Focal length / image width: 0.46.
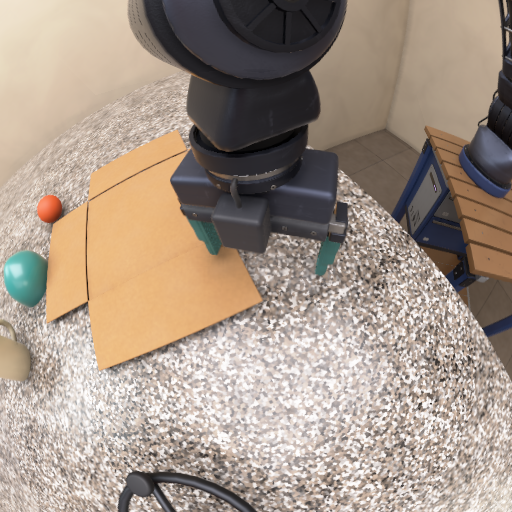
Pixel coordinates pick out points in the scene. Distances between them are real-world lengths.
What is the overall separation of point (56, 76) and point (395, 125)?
2590 mm

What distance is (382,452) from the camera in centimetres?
16.0

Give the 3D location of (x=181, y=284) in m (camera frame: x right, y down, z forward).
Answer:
(-0.087, 0.033, 0.266)

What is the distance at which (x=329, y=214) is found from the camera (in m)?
0.139

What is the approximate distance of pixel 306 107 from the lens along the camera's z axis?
94 millimetres

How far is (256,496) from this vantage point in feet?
0.499

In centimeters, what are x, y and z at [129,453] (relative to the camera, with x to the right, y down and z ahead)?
(-14.5, 22.7, 17.8)

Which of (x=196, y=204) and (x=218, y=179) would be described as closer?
(x=218, y=179)

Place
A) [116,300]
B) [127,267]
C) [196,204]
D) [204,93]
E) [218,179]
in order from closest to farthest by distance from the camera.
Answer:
[204,93]
[218,179]
[196,204]
[116,300]
[127,267]

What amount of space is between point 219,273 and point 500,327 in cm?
114.7

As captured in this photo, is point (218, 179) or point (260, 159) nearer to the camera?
point (260, 159)

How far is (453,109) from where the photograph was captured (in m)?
1.154

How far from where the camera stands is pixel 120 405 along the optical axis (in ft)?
0.684

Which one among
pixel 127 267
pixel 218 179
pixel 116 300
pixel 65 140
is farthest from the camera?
pixel 65 140

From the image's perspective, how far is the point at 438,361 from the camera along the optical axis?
196 millimetres

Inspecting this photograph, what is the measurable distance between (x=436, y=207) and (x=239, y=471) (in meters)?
0.818

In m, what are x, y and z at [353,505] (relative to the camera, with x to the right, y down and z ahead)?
(0.101, 0.259, 0.132)

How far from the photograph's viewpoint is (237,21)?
1.69 inches

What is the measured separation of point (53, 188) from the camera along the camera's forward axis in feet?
1.470

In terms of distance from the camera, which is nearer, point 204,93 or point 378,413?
point 204,93

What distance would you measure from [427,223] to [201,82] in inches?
33.13

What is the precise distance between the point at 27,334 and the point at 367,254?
55.0 cm

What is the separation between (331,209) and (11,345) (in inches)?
17.98
